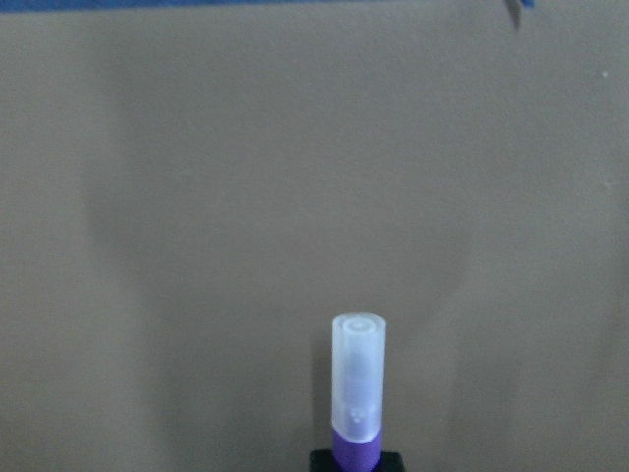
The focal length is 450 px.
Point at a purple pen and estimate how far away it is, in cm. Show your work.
Pixel: (359, 333)
Endpoints: (332, 392), (383, 392)
Span in pixels = 383 - 332 = 51 px
Real span ≈ 1.5 cm
Distance = focal length · real span / span in pixels = 450 · 1.5 / 51 = 13.2 cm
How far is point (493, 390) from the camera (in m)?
0.183
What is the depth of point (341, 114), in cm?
16.1
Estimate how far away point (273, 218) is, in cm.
17.2
